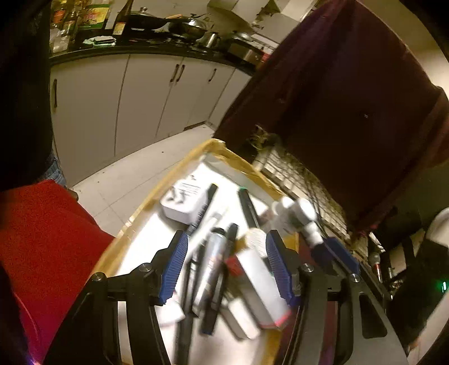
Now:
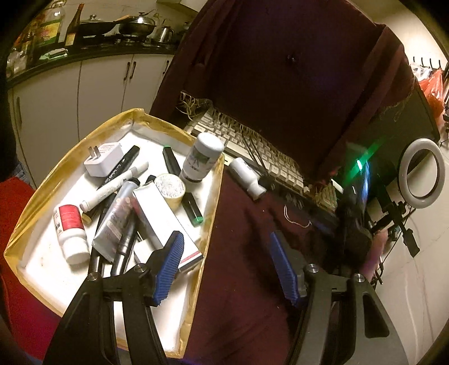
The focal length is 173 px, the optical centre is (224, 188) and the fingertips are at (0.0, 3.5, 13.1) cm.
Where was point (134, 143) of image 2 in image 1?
[210, 179]
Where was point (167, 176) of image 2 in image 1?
[256, 232]
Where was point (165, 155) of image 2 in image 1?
[242, 197]
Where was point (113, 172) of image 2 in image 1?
[197, 219]
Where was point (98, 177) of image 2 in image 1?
[179, 222]
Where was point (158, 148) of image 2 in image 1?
[233, 187]
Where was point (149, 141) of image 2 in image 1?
[223, 177]
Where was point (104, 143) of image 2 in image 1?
[182, 179]
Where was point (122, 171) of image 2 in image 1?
[204, 216]
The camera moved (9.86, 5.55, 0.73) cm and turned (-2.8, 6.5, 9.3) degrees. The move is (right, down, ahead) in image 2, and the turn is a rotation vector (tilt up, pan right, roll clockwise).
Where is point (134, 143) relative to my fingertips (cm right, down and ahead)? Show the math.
Same point in image 1: (210, 179)
Lens distortion: too large to triangulate
Depth by eye ≈ 27.1 cm
Right of the camera ≈ -16.2 cm
Down from the camera ≈ -8.0 cm
From the fingertips = (right, down, depth) - fingertips = (-16.2, -8.0, 27.1) - (0.0, 3.5, 13.1) = (-16.2, -11.5, 14.0) cm
Is that point where the fingertips would close? no
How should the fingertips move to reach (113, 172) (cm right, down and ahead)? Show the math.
Same point in image 1: (197, 219)
Lens distortion: too large to triangulate
Depth by eye ≈ 19.7 cm
Right of the camera ≈ -15.0 cm
Down from the camera ≈ -2.1 cm
From the fingertips = (right, down, depth) - fingertips = (-15.0, -2.1, 19.7) - (0.0, 3.5, 13.1) = (-15.0, -5.6, 6.6) cm
Is that point where the fingertips would close? no
